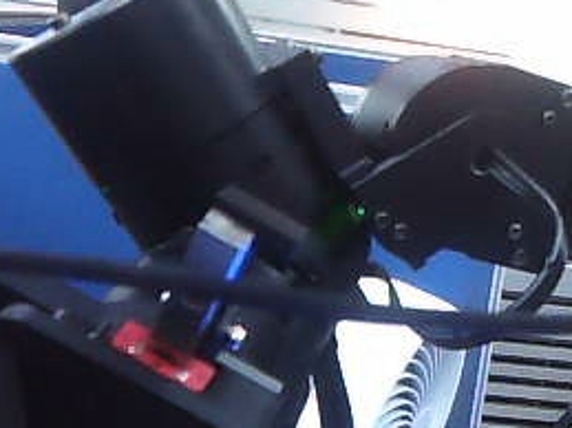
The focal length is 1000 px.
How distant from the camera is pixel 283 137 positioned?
11.31 inches

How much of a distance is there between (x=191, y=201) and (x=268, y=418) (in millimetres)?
91

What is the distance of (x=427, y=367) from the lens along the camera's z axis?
0.645 meters

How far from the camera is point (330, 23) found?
1.984 metres

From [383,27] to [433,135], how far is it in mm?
1719

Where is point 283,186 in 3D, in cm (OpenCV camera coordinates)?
(-0.1, -0.8, 28.7)

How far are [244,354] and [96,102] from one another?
85mm

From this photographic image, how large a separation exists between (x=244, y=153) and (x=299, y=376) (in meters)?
0.065

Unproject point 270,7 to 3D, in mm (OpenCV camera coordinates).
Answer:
(-26, -397, 1993)

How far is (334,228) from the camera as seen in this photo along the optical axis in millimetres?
296

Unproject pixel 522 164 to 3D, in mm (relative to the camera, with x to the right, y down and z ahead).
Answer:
(69, -15, 291)

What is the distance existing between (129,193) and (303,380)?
0.076m

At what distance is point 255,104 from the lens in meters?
0.282

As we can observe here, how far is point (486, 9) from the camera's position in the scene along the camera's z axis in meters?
1.947

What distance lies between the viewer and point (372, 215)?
0.296 metres

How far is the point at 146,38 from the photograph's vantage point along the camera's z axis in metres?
0.276

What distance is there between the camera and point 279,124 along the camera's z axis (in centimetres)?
28.7
